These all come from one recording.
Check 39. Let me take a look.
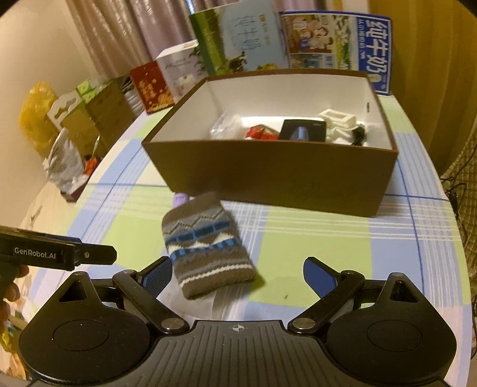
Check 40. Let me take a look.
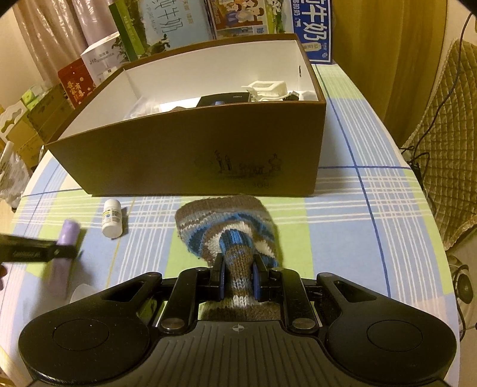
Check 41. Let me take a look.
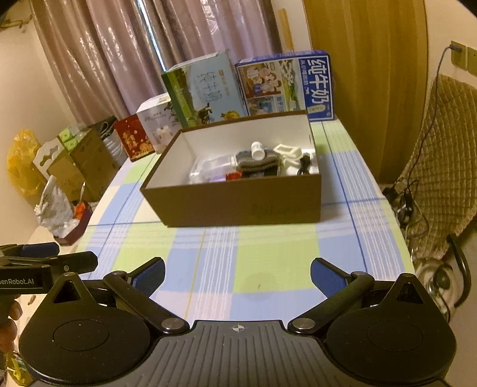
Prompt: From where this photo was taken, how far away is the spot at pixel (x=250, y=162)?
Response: 46.8 cm

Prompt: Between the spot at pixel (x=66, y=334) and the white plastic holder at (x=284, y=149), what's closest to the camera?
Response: the spot at pixel (x=66, y=334)

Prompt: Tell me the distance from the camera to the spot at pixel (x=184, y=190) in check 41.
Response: 39.5 cm

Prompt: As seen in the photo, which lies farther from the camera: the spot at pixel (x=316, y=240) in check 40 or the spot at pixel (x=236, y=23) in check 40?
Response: the spot at pixel (x=236, y=23) in check 40

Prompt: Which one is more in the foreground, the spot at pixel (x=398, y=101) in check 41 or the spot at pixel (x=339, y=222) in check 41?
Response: the spot at pixel (x=339, y=222) in check 41

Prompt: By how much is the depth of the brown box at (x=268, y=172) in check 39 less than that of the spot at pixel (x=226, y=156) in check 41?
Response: 33.8 cm

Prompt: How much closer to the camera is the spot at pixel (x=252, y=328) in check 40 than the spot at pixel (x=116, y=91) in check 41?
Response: 132.7 cm

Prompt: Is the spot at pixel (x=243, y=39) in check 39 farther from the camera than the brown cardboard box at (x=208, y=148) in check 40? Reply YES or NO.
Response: YES

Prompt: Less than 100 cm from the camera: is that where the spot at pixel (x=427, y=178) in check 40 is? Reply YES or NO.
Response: YES

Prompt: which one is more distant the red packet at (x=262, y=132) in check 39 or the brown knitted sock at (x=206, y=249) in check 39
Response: the red packet

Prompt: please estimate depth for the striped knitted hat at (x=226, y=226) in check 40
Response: 15.2 cm

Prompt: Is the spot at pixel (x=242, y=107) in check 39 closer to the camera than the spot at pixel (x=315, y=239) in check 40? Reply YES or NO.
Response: NO

